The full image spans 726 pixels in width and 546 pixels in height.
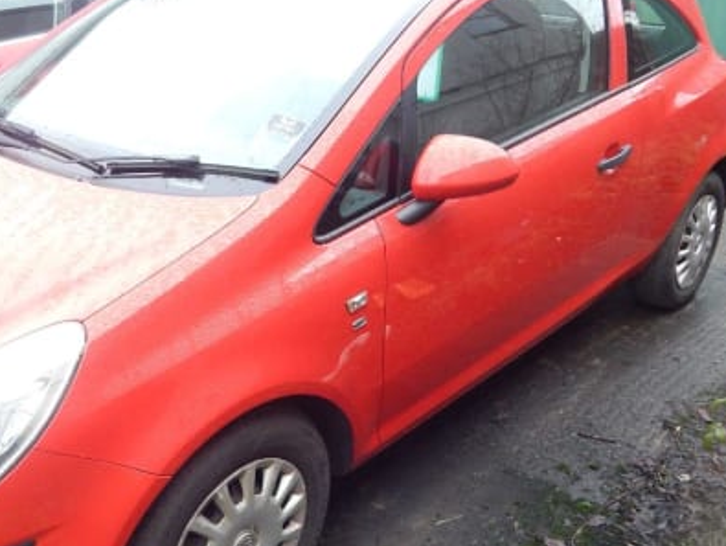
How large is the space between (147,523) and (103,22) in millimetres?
1781

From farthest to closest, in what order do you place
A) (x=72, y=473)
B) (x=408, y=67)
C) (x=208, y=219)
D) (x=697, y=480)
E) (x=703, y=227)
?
(x=703, y=227)
(x=697, y=480)
(x=408, y=67)
(x=208, y=219)
(x=72, y=473)

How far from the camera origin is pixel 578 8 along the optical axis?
312 cm

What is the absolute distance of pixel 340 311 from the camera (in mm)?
2142

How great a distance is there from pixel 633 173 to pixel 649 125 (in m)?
0.20

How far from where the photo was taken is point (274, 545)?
218 centimetres

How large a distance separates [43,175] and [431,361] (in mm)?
1180

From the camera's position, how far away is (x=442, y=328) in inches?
99.0

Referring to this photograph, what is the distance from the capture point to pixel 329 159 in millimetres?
2159

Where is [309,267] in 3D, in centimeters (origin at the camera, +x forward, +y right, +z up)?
(209, -13, 1)

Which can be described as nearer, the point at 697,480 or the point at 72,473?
the point at 72,473

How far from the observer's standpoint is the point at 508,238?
105 inches

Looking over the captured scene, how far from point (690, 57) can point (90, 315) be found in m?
2.85

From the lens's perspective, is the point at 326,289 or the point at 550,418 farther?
the point at 550,418

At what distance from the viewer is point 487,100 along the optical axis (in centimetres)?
269

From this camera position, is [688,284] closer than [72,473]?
No

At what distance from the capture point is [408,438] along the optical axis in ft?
10.1

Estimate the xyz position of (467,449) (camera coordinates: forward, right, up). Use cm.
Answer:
(306, 35, -60)

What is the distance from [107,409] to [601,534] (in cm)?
161

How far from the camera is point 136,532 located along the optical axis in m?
1.82

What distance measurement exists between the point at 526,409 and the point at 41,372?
2.07 metres

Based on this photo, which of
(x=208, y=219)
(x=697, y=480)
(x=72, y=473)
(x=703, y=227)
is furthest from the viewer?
(x=703, y=227)

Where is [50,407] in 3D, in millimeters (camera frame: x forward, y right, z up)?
(1652, -602, -260)
